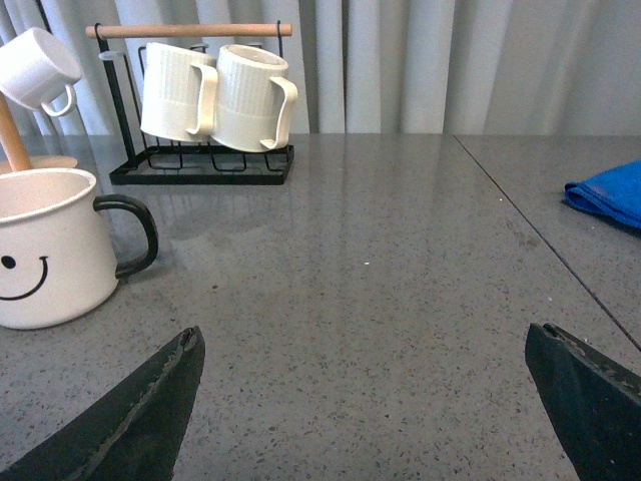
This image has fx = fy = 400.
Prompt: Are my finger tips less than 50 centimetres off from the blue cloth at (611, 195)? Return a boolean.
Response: True

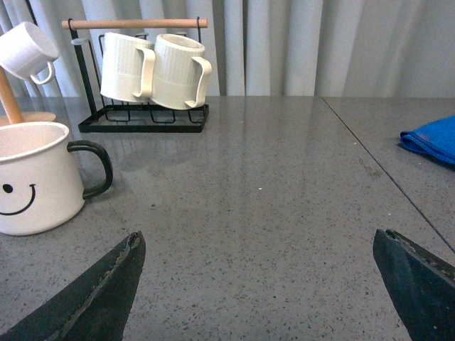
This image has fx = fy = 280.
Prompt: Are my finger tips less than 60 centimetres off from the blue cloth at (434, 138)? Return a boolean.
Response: True

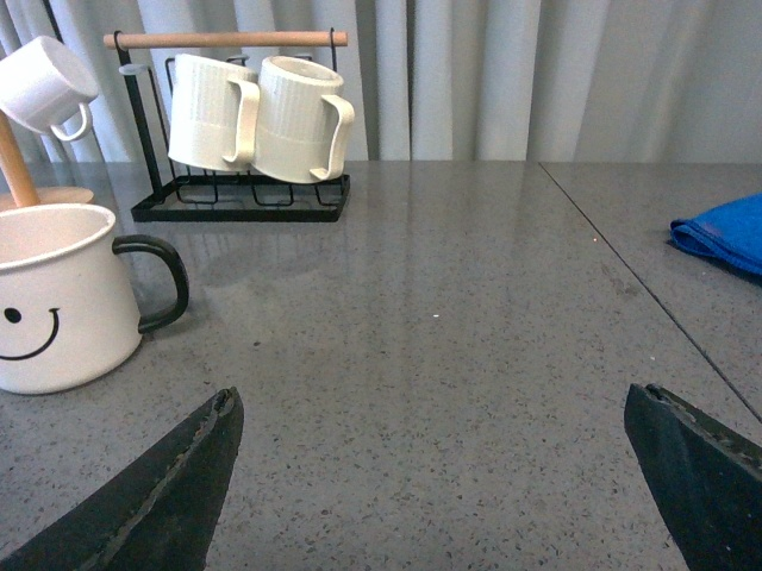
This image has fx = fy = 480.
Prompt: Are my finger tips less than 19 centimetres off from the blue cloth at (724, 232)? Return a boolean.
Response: False

